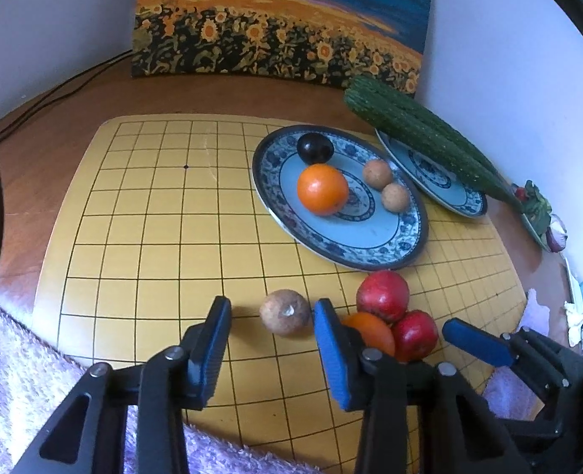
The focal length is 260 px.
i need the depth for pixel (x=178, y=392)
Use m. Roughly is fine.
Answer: 0.06 m
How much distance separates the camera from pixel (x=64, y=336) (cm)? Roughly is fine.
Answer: 9 cm
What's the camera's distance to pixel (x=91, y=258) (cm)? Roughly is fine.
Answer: 12 cm
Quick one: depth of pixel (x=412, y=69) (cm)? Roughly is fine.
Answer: 38 cm
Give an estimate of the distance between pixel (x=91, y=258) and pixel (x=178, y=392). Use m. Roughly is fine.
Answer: 0.10 m
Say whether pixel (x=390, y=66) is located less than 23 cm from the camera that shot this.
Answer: nope
